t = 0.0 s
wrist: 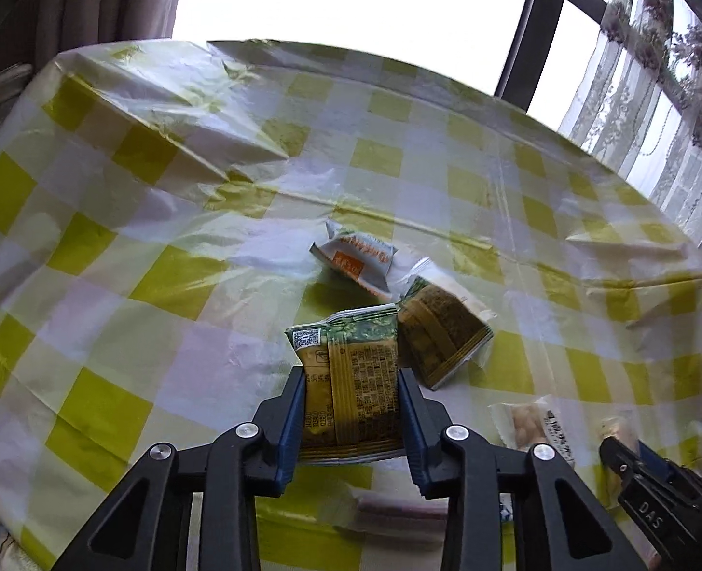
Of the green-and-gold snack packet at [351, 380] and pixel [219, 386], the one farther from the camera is pixel [219, 386].
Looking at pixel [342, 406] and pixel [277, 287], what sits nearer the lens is pixel [342, 406].
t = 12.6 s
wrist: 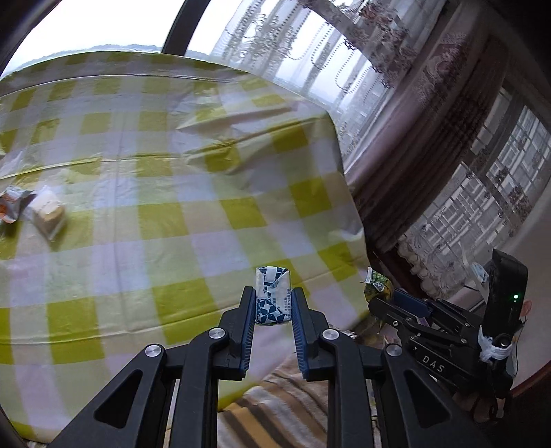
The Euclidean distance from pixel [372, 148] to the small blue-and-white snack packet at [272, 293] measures 1063 millimeters.
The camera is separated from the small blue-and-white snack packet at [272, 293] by 115 millimeters.
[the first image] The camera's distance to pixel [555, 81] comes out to 420 millimeters.
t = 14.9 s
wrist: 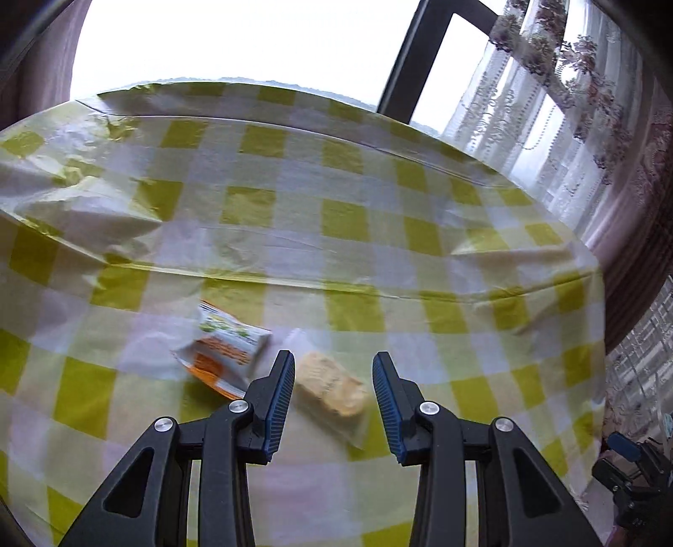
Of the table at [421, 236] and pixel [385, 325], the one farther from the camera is the table at [421, 236].
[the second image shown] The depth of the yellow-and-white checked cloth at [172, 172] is 273 millimeters.
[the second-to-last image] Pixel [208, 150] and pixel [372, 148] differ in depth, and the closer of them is pixel [208, 150].
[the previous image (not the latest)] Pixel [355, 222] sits 323 millimeters from the camera.
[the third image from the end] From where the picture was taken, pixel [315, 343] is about 114 millimeters away.
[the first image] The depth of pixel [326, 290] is 193 millimeters.
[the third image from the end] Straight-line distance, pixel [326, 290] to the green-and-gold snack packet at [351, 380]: 93 millimeters.
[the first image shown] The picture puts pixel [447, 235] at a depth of 272 millimeters.
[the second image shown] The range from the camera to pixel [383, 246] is 1564 millimeters.
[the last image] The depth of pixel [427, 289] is 285 millimeters.
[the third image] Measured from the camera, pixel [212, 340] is 151 millimeters away.
